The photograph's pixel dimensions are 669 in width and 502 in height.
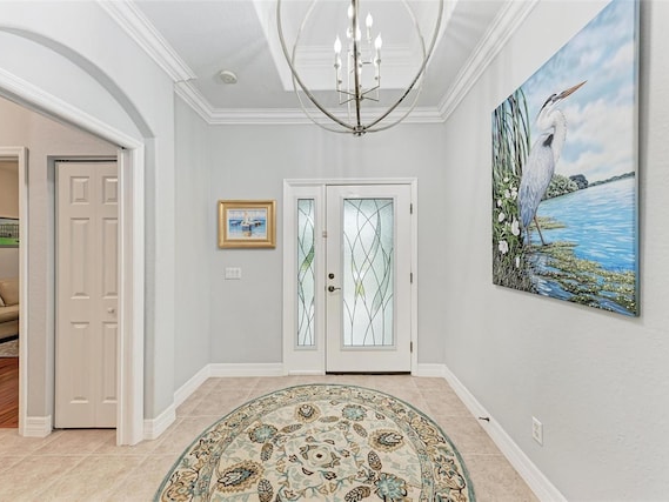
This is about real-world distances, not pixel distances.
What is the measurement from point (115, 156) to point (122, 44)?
0.75 m

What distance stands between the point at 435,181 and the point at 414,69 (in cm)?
105

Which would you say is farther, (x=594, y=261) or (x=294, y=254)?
(x=294, y=254)

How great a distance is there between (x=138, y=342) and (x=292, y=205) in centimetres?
180

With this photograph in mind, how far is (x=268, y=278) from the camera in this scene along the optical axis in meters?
3.27

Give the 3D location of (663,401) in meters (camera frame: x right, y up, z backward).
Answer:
(1.10, -0.50, -1.00)

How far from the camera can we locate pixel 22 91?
1420mm

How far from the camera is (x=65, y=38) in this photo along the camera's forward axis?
5.02 ft

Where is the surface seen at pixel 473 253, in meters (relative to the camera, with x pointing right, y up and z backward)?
(1.14, -0.02, -2.50)

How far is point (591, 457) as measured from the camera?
130cm

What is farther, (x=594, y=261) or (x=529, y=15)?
(x=529, y=15)

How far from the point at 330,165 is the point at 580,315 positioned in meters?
2.48

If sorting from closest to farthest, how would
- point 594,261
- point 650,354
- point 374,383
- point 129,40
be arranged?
point 650,354 → point 594,261 → point 129,40 → point 374,383

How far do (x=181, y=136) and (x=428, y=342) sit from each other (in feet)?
10.1

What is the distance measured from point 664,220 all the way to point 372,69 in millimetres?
2481

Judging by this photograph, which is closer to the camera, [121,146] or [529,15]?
[529,15]

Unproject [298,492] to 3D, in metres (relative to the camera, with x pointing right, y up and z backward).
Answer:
(-0.19, -1.31, -1.69)

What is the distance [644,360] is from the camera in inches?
41.9

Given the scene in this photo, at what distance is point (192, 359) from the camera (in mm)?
2967

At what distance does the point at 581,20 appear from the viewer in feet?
4.32

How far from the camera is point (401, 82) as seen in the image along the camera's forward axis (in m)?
2.74

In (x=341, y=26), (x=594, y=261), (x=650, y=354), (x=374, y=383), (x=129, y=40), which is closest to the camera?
(x=650, y=354)

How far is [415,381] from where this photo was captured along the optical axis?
10.00 ft
